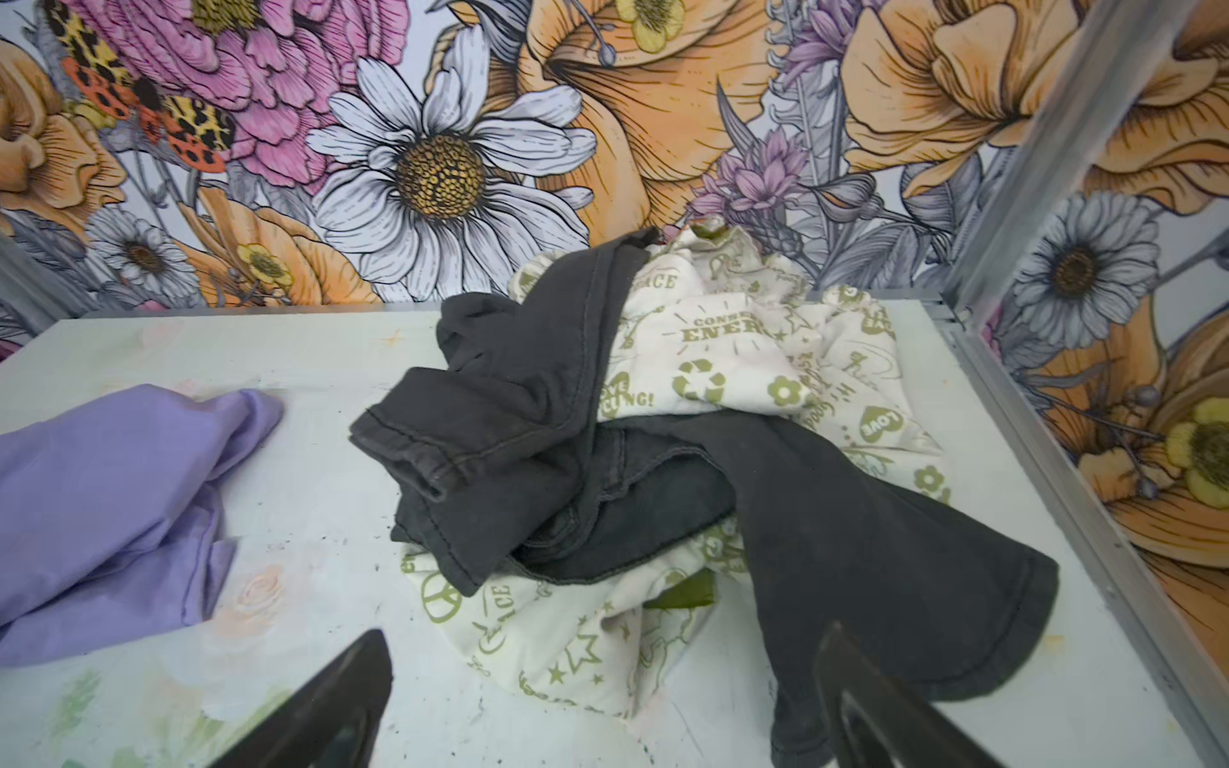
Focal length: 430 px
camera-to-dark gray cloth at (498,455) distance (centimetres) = 21.2
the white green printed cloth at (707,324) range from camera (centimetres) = 27.6
